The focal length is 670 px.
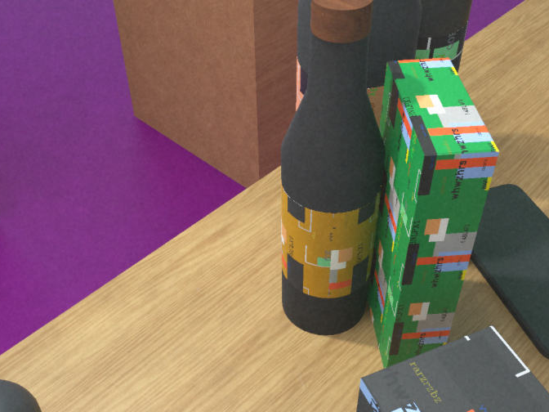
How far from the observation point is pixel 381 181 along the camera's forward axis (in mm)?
397

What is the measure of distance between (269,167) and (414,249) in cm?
145.5

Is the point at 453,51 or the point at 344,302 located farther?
the point at 453,51

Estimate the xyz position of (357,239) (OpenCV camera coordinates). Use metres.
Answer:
(0.050, 0.020, 0.401)

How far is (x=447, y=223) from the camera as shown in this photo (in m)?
0.343

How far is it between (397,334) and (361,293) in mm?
47

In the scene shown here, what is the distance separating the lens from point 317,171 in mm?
364

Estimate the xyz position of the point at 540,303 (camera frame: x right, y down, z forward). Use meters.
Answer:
(0.184, 0.068, 0.467)

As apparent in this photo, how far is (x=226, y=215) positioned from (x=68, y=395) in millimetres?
189

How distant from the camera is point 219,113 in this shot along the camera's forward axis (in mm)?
1767

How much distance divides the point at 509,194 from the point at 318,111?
0.262 meters

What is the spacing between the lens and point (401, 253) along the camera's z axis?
369mm

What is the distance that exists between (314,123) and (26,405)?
8.76 inches

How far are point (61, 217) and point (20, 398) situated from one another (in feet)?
4.864

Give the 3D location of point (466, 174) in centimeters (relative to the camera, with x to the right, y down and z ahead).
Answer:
(9.2, -1.5, 32.2)

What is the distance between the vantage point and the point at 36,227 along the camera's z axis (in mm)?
1763

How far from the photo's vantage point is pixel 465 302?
1.569ft

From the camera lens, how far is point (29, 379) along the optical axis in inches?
17.14

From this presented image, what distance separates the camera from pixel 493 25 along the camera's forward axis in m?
0.774
